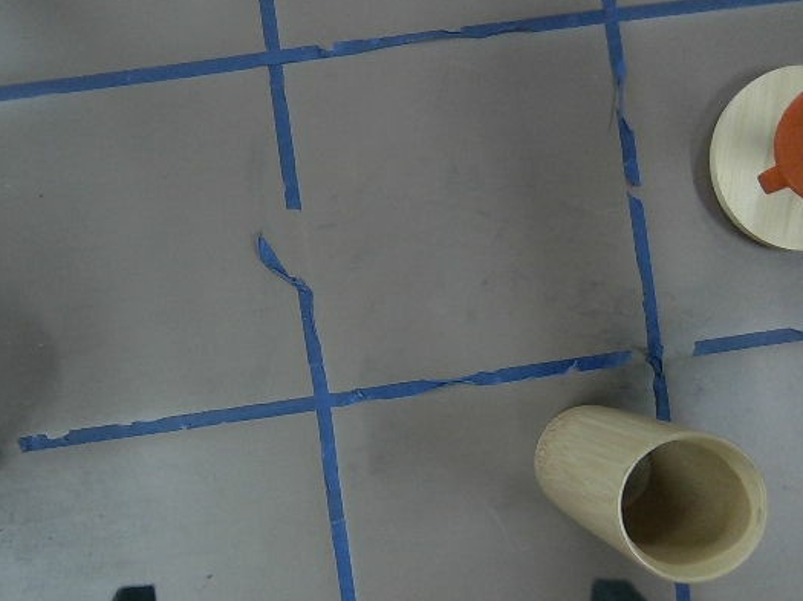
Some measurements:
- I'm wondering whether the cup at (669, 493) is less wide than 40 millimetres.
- No.
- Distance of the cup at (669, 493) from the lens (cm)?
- 46.0 centimetres.
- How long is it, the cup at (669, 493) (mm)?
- 143 millimetres.
